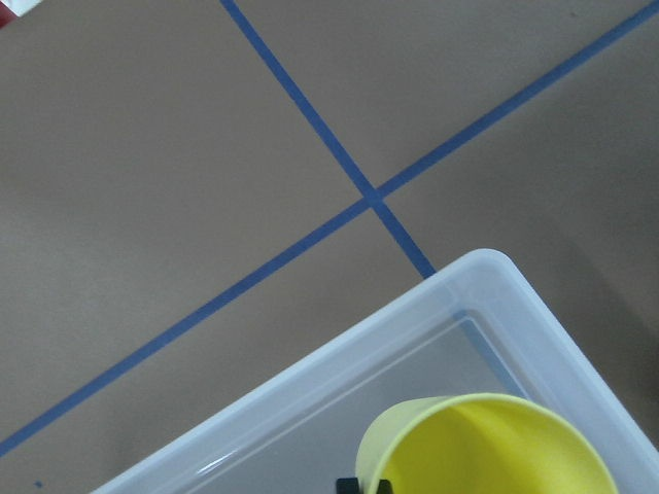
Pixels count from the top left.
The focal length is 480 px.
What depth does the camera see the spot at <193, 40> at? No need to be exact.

426 mm.

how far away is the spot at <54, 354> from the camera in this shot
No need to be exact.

368 mm.

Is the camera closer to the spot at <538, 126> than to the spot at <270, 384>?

No.

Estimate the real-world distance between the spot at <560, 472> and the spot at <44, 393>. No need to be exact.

351 mm.

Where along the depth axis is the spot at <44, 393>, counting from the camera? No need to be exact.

360 mm.

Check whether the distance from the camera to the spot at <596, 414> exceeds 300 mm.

No.

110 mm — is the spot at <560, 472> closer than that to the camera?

No.

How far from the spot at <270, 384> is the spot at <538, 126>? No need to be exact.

258 mm.

